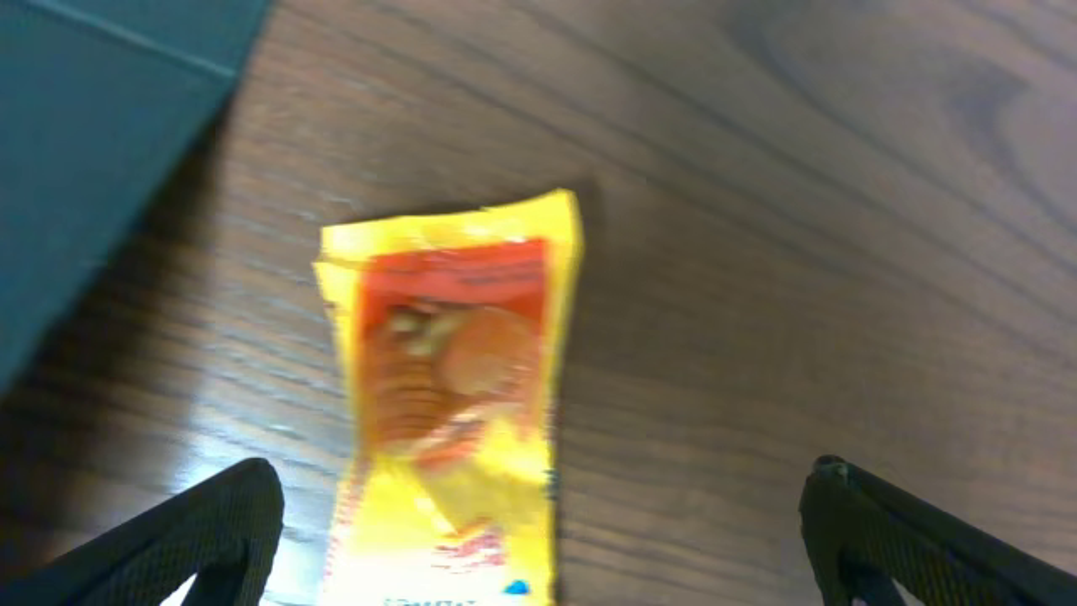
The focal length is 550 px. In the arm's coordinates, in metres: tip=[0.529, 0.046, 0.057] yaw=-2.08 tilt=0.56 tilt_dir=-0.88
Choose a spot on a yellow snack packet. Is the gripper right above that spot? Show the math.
Yellow snack packet: at (446, 285)
Where the gripper would land: (499, 459)
Gap right in the picture: about -0.013 m
Gap up in the picture: about 0.041 m
Picture right, in the arm's axes = (cos(yaw), sin(yaw)) = (cos(-2.08), sin(-2.08)) = (-0.487, -0.873)
Picture up, in the arm's axes = (-sin(yaw), cos(yaw)) = (0.873, -0.487)
Move = gap right * picture right + gap up * picture up = -0.013 * (-0.487, -0.873) + 0.041 * (0.873, -0.487) = (0.042, -0.009) m
Goal = tip + move = (0.529, 0.046) + (0.042, -0.009) = (0.571, 0.037) m
Length of the move = sqrt(0.042^2 + (-0.009)^2) = 0.043 m
Lined up (within 0.02 m)? 0.043 >= 0.02, so no
